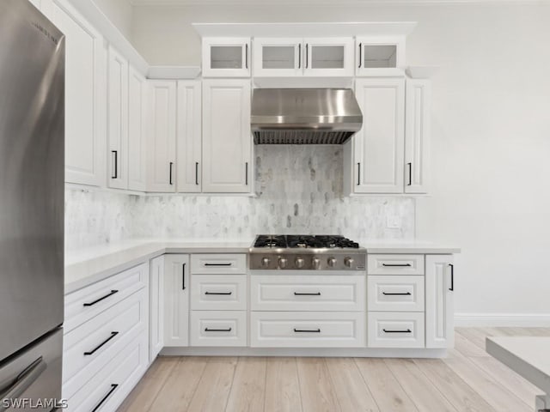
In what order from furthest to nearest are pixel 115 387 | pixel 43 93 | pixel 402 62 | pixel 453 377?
pixel 402 62, pixel 453 377, pixel 115 387, pixel 43 93

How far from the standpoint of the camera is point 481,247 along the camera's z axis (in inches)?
129

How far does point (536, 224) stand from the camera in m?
3.26

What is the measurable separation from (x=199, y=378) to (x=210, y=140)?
1.89 metres

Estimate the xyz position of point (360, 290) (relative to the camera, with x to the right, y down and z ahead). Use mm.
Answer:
(673, 667, 2574)

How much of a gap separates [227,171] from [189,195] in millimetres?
408

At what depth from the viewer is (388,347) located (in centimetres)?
256

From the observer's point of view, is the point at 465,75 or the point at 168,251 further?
the point at 465,75

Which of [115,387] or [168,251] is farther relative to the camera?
[168,251]

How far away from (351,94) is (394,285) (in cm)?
161

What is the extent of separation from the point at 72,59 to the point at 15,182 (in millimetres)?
1327

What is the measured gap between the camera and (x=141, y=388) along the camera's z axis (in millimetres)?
2158

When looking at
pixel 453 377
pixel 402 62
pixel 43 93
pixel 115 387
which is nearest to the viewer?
pixel 43 93

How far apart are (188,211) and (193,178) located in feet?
1.54

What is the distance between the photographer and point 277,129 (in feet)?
8.77

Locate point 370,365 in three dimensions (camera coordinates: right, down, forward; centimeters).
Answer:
(73, 122, 251)

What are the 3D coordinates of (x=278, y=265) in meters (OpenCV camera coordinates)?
(0.02, 0.47, 2.55)

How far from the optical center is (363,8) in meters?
3.29

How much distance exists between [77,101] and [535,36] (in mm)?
4130

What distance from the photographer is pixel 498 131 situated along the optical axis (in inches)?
129

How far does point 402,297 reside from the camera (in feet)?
8.45

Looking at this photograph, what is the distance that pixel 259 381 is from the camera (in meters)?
2.26

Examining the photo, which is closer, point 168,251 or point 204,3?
point 168,251
